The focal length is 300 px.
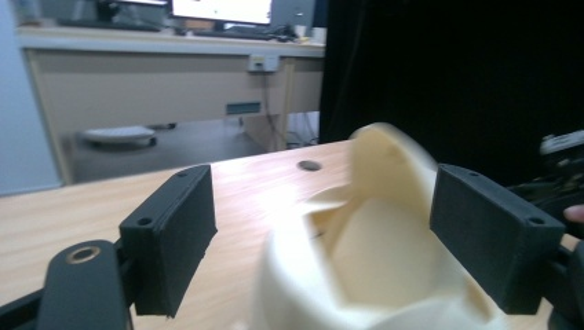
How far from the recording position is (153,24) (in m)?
1.579

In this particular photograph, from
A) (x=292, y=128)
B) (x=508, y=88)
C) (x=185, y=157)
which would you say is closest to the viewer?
(x=508, y=88)

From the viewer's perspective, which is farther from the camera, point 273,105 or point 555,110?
point 273,105

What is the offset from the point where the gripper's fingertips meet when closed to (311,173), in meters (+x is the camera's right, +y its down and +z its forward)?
(0.030, 0.012, 0.465)

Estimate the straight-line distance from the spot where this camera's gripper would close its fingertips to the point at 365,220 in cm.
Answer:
8.9

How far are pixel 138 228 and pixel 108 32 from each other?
5.127 feet

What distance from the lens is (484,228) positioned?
0.075 meters

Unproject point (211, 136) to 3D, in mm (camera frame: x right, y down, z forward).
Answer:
(-572, -198, 2148)

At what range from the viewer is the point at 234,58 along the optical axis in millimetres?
1509

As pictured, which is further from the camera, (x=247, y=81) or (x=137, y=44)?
(x=247, y=81)

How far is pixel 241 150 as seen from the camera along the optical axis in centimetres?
198.3

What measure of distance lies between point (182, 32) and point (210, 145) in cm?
76.7

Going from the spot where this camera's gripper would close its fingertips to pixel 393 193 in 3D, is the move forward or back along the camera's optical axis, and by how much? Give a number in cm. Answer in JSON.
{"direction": "forward", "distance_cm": 6.7}

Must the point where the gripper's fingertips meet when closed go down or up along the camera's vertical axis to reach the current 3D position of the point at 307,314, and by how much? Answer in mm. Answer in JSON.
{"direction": "down", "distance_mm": 55}

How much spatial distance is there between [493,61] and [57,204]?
137.1 cm

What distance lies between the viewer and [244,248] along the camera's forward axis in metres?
0.377

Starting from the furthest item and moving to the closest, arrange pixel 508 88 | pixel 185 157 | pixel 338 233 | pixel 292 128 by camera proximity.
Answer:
pixel 292 128, pixel 185 157, pixel 508 88, pixel 338 233

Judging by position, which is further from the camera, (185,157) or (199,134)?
(199,134)

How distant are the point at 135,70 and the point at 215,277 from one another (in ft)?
4.177

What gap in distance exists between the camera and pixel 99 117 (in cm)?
132.4

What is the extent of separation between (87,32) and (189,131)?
3.302 feet

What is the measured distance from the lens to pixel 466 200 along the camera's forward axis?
8.2 cm

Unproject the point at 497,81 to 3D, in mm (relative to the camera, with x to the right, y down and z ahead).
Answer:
(781, -312, 1115)

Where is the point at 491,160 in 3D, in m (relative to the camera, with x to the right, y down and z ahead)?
(0.803, -0.016, 1.188)

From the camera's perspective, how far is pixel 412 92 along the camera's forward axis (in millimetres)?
1432

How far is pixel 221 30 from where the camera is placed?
1776mm

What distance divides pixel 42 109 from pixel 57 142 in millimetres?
148
